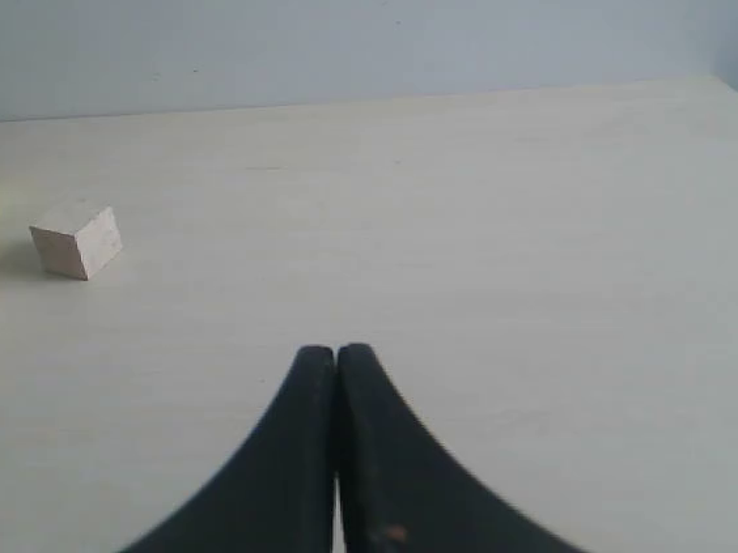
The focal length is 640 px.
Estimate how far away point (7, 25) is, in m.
0.642
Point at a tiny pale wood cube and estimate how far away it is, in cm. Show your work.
Position in the image: (75, 235)
Edges: (66, 201), (88, 279)
Apparent size = √((88 − 66)² + (279 − 201)²) = 81 px
Physical size ≈ 5.8 cm
Depth = focal length × physical size ÷ apparent size = 640 × 5.8 ÷ 81 = 45.8 cm
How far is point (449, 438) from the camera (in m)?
0.325
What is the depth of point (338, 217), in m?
0.499
